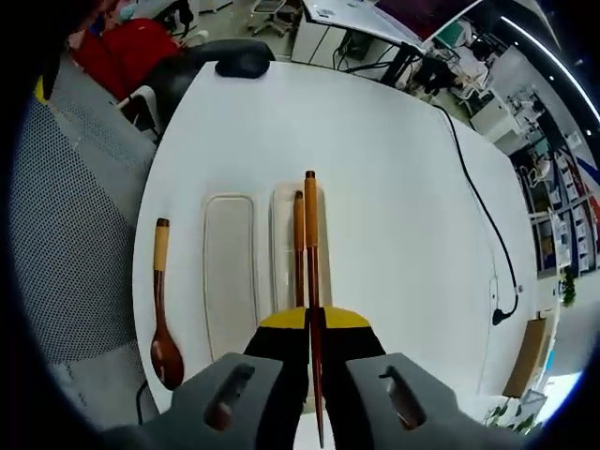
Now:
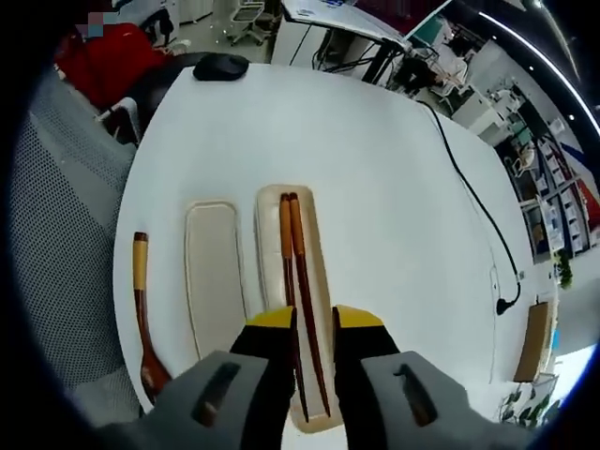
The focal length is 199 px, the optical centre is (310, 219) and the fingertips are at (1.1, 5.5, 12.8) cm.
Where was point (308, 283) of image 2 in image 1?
[317, 278]
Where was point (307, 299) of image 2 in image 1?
[315, 294]
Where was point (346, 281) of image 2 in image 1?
[351, 279]
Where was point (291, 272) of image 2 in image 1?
[301, 266]
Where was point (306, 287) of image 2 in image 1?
[314, 282]
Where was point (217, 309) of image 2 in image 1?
[230, 295]
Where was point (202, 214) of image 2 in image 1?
[221, 205]
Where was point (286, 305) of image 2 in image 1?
[296, 299]
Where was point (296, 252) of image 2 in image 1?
[308, 247]
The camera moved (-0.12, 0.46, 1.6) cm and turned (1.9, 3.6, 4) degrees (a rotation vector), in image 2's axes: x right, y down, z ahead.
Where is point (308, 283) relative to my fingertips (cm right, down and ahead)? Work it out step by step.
Same point in image 1: (317, 278)
Lens distortion: small
With the camera's turn undone = (317, 278) rotated by (-1.9, -3.6, -4) degrees = (309, 285)
Shift in y = 285 - 283 = 2 px, too small to triangulate
Estimated depth: about 16.8 cm
Right of the camera: about -0.1 cm
Down from the camera: about 5.6 cm
Offset = (right, down, depth) - fingertips = (-0.1, 5.6, 16.8) - (1.1, 5.5, 12.8) = (-1.2, 0.1, 4.0) cm
Between the fingers? no
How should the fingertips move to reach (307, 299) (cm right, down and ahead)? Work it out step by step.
Same point in image 1: (315, 294)
Lens distortion: small
With the camera's turn undone = (315, 294) rotated by (-1.9, -3.6, -4) degrees = (308, 301)
Shift in y = 301 - 299 = 2 px, too small to triangulate
Estimated depth: about 16.2 cm
Right of the camera: about -0.2 cm
Down from the camera: about 6.9 cm
Offset = (right, down, depth) - fingertips = (-0.2, 6.9, 16.2) - (1.1, 5.5, 12.8) = (-1.3, 1.4, 3.4) cm
Between the fingers? no
